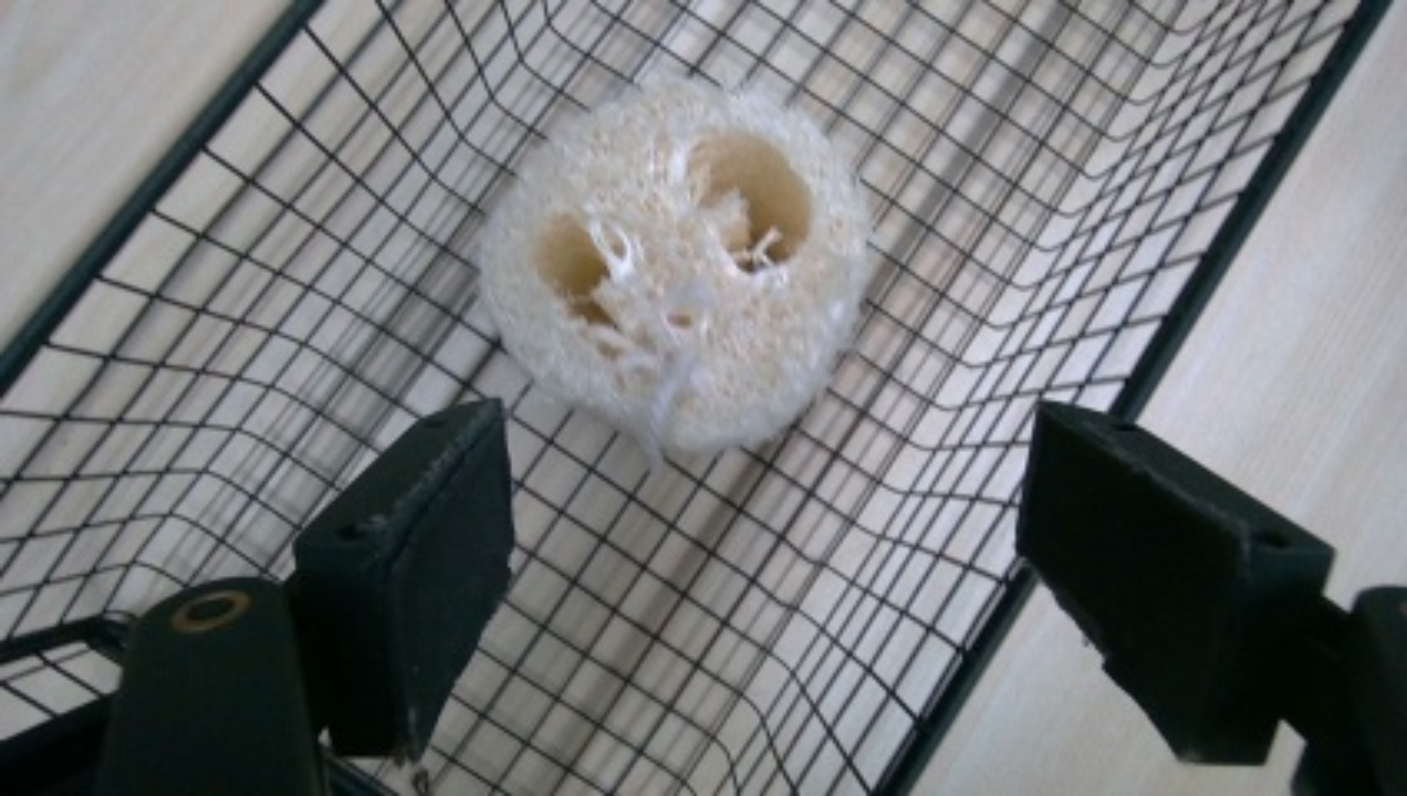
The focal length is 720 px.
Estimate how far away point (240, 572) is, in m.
0.177
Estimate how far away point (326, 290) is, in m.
0.183
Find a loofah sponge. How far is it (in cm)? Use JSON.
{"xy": [675, 266], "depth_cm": 11.0}
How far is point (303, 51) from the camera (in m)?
0.188
